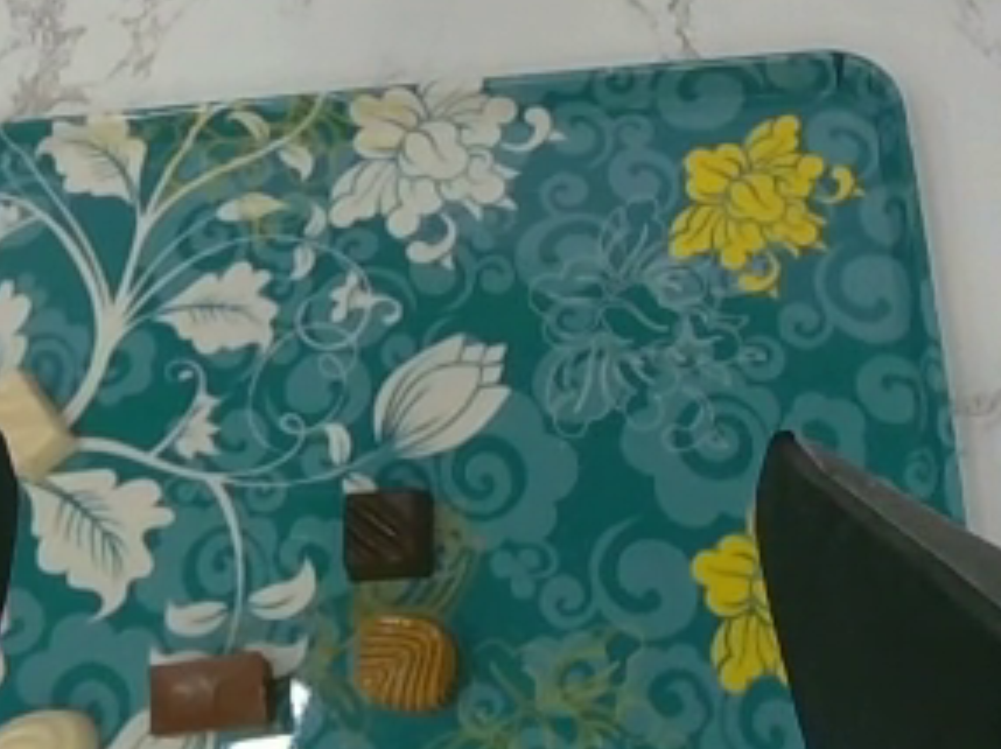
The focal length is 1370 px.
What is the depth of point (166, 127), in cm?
50.7
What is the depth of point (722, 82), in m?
0.46
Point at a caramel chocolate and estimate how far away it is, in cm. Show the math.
Location: (204, 694)
Endpoints: (152, 698), (271, 688)
Size in the image = sqrt((271 - 152)**2 + (698 - 688)**2) = 119 px
Physical size ~ 3.6 cm
Depth = focal length * physical size / size in the image = 1370 * 3.6 / 119 = 41.4 cm
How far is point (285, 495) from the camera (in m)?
0.44
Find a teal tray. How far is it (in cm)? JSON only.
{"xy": [547, 299], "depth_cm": 44.7}
